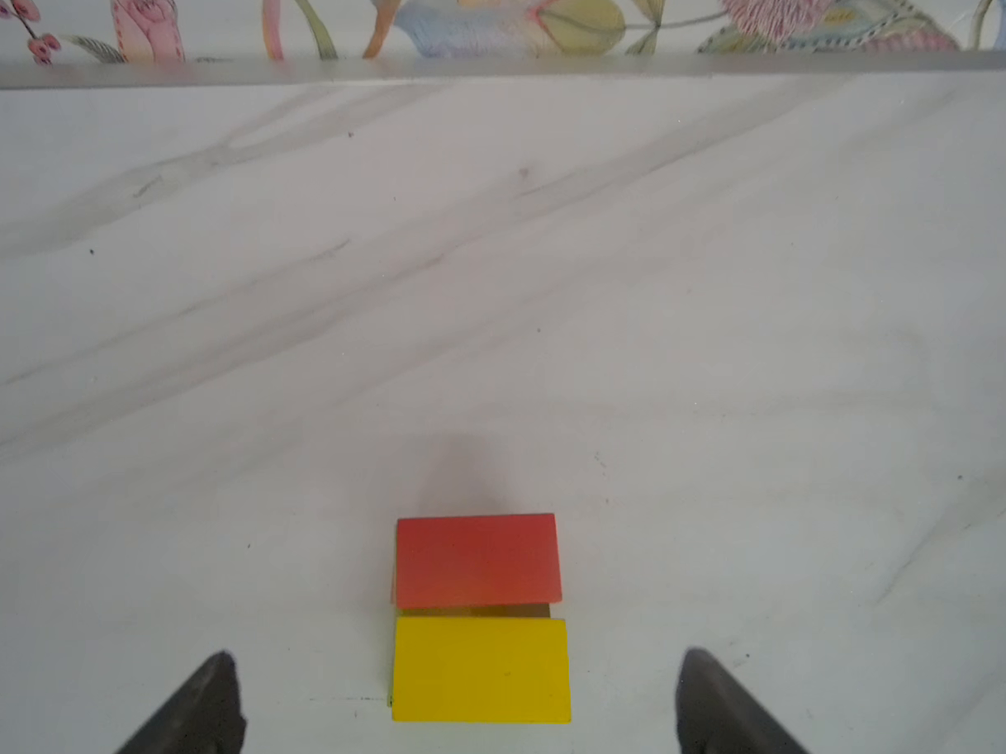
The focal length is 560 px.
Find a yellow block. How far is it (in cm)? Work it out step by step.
Pixel: (481, 669)
Opposite edges: (394, 668), (567, 670)
Span in the image = sqrt((567 - 394)^2 + (670 - 668)^2) = 173 px
Physical span: about 6.0 cm
Distance = focal length * physical span / span in the image = 560 * 6.0 / 173 = 19.4 cm
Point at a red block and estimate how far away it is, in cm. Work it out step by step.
Pixel: (465, 559)
Opposite edges: (397, 564), (557, 558)
Span in the image = sqrt((557 - 397)^2 + (564 - 558)^2) = 160 px
Physical span: about 5.9 cm
Distance = focal length * physical span / span in the image = 560 * 5.9 / 160 = 20.6 cm
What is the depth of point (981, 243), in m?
0.331
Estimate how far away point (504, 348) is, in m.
0.305
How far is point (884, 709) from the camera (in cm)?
23.8
